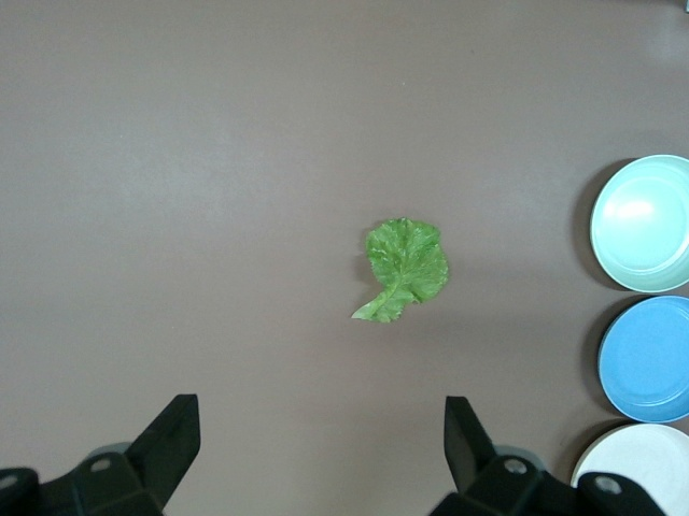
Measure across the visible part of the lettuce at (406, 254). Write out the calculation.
Physical size ≈ 14.4 cm
Opposite edges: (396, 318), (413, 220)
Size in the image = sqrt((413 - 396)^2 + (318 - 220)^2) = 99 px
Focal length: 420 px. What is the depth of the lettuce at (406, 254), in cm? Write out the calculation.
Depth = focal length * physical size / size in the image = 420 * 14.4 / 99 = 61.1 cm
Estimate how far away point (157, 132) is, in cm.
56.5
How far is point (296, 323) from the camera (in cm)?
60.7
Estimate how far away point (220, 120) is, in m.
0.569
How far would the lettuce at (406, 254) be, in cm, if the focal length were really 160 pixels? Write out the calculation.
Depth = focal length * physical size / size in the image = 160 * 14.4 / 99 = 23.3 cm
